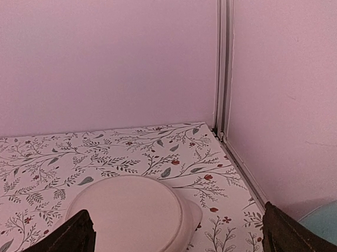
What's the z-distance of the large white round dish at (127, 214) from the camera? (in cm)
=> about 24.2 cm
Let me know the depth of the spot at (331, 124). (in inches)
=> about 7.2 in
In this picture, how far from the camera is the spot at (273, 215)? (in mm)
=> about 83 mm
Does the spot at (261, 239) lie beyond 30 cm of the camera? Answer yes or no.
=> no
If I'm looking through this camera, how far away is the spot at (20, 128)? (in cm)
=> about 48.8 cm
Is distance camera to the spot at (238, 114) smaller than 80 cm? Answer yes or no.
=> yes
